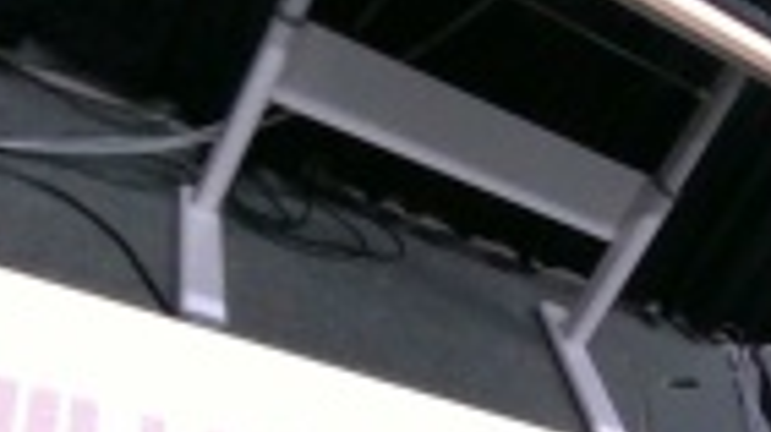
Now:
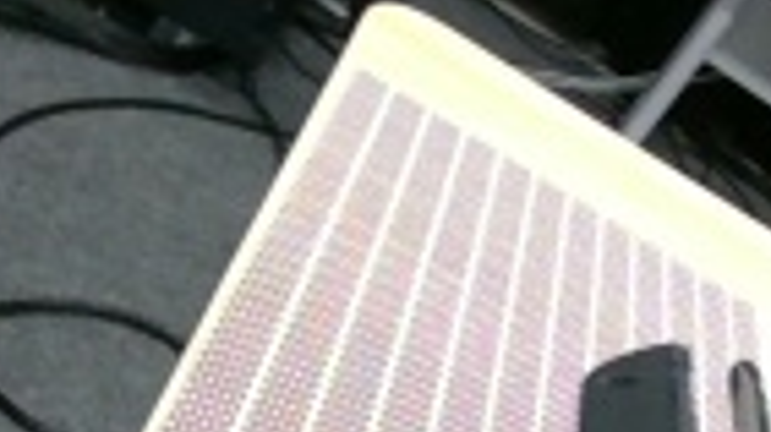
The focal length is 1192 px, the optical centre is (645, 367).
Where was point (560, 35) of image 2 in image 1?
[121, 97]
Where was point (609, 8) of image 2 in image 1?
[167, 61]
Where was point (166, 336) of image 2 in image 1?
out of view
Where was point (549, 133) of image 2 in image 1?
out of view
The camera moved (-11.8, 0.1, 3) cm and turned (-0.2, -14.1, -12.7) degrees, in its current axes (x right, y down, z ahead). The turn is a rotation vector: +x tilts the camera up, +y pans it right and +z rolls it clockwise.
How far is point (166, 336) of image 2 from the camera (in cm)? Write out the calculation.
Match in image 1: out of view, so can't triangulate
Depth by eye ≈ 120.1 cm
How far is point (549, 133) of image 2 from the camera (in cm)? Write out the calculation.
Match in image 1: out of view, so can't triangulate
Depth by eye ≈ 41.3 cm
